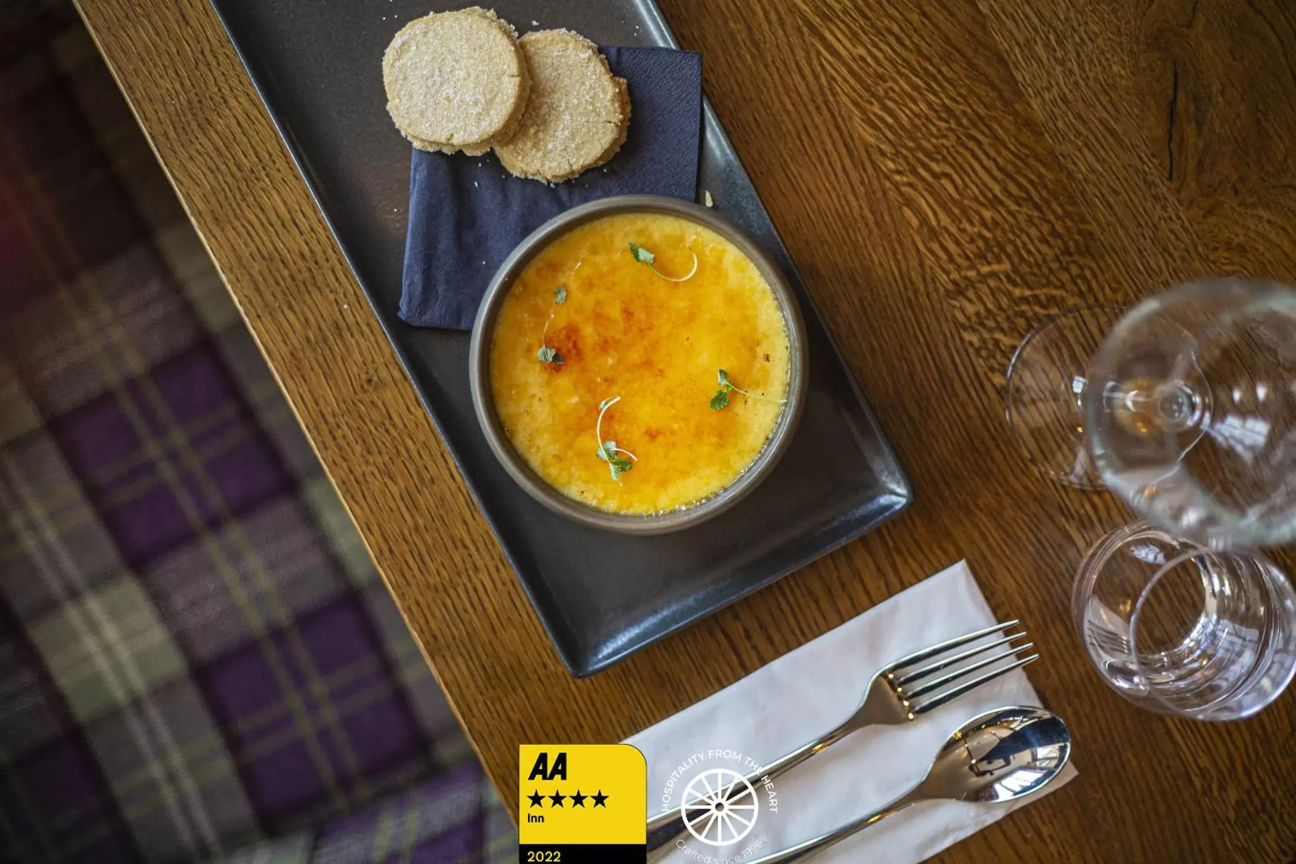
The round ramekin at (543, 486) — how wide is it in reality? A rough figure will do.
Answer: 12 centimeters
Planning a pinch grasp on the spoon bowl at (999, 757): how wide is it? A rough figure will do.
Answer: 3 centimeters
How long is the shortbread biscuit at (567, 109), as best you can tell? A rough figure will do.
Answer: 6 centimeters
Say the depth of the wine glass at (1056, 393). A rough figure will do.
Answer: 51 centimeters
